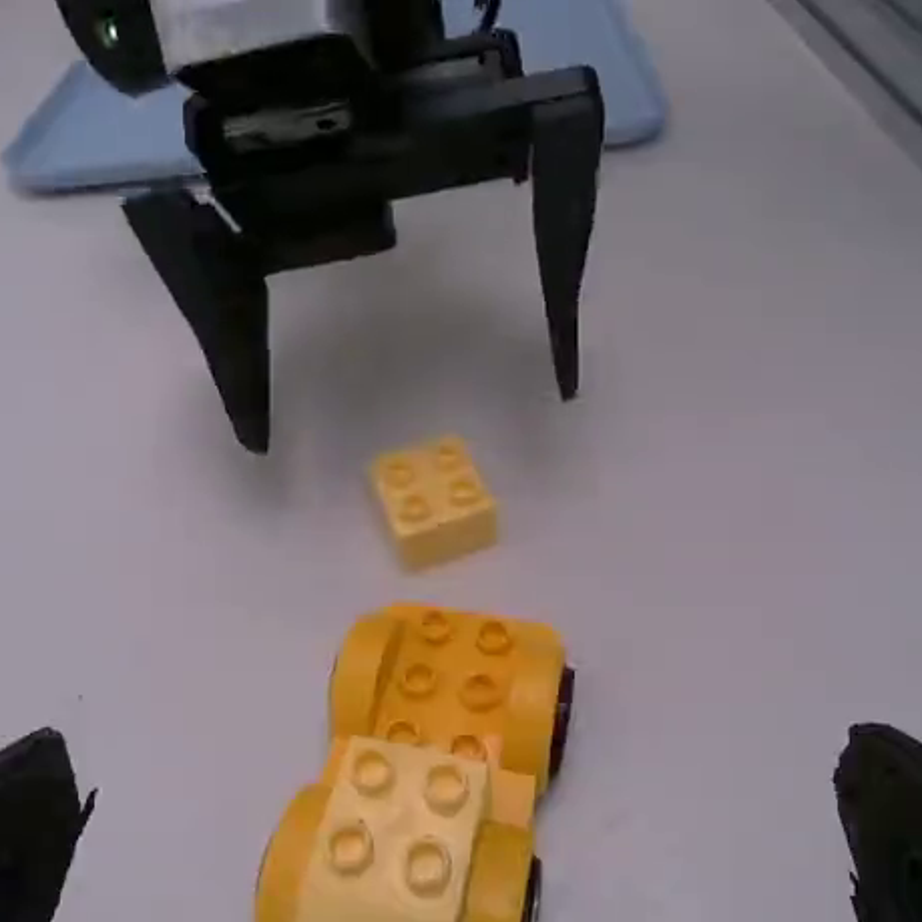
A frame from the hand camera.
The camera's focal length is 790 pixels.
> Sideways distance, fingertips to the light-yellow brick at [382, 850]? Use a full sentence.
The left/right gap between the gripper fingers and the light-yellow brick at [382, 850] measures 1.6 cm to the left.
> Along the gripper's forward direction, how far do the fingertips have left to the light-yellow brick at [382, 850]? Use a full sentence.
The gripper's remaining advance to be level with the light-yellow brick at [382, 850] is 3.9 cm.
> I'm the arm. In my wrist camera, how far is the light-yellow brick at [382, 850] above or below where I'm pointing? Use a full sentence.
Looking through the wrist camera, the vertical separation between the gripper's forward line and the light-yellow brick at [382, 850] is 6.3 cm down.
